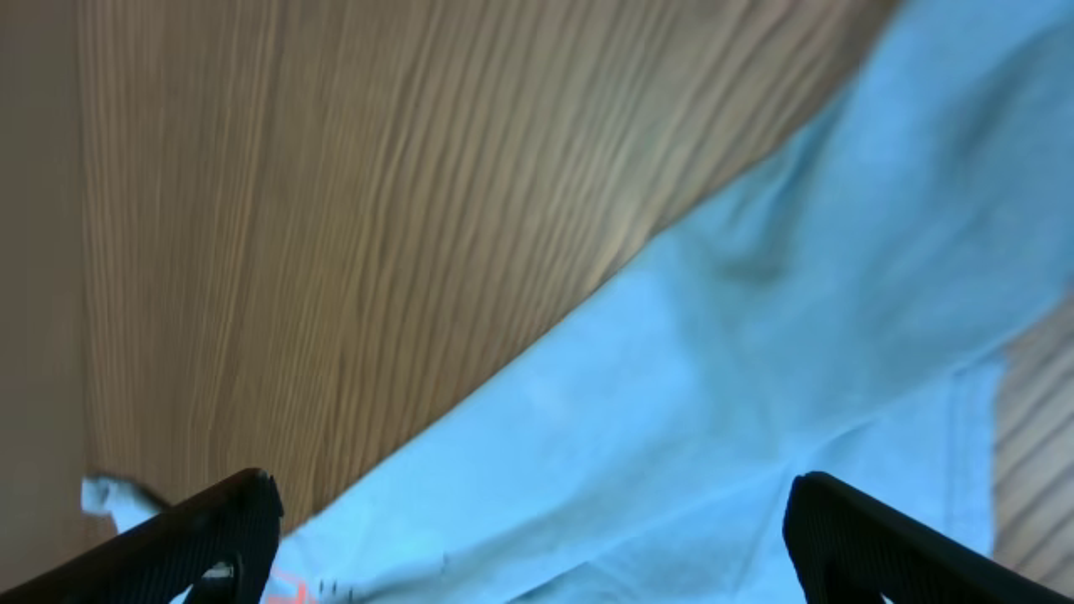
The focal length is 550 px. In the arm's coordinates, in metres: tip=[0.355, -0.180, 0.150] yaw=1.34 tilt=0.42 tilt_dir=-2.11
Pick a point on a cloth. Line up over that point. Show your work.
Cloth: pixel (755, 363)
Where the gripper would land: (679, 279)
Error right in the picture ≈ 0.034 m
Error up in the picture ≈ -0.032 m
Picture right, in the arm's axes = (cos(yaw), sin(yaw)) = (cos(1.34), sin(1.34)) = (0.229, 0.973)
Picture up, in the arm's axes = (-sin(yaw), cos(yaw)) = (-0.973, 0.229)
Move = error right · picture right + error up · picture up = 0.034 · (0.229, 0.973) + (-0.032) · (-0.973, 0.229) = (0.039, 0.026) m
Goal = tip + move = (0.355, -0.180) + (0.039, 0.026) = (0.394, -0.154) m
Length of the move = √(0.039² + 0.026²) = 0.047 m
Already lined up (within 0.02 m)? 0.047 ≥ 0.02, so no
